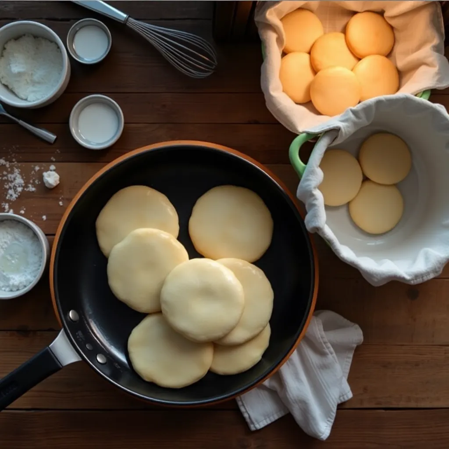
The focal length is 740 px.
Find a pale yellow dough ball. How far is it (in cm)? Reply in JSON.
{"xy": [297, 76], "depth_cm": 81.7}
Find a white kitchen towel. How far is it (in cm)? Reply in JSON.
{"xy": [308, 378], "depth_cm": 82.2}
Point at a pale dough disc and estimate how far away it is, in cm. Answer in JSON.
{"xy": [251, 301], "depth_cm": 78.7}
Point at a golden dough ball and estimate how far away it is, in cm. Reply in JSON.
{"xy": [334, 90], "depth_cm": 79.3}
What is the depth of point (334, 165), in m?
0.80
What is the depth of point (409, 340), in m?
0.84
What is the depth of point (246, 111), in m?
0.84
